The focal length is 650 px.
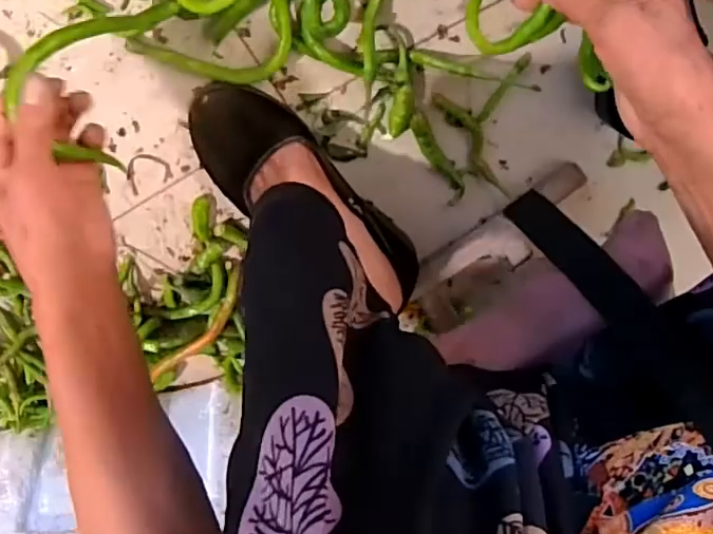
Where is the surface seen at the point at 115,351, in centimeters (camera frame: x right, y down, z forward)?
(-13.7, 5.0, 35.2)

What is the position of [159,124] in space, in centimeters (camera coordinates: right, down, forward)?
(-15.4, -11.3, 48.6)

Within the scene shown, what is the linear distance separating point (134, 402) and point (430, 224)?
308 mm

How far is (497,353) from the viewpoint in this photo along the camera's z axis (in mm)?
473

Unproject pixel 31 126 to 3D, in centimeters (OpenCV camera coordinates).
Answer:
(-17.4, -7.6, 31.2)

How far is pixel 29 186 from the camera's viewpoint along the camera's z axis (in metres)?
0.312

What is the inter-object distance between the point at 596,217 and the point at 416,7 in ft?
0.854

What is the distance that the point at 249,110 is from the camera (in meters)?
0.467

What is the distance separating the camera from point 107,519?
1.108 ft

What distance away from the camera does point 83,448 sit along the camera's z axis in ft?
1.108

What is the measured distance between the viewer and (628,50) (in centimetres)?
26.1

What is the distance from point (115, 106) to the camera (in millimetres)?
469

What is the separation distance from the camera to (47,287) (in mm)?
321

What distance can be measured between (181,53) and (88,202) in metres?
0.158

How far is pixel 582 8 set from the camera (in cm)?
27.0
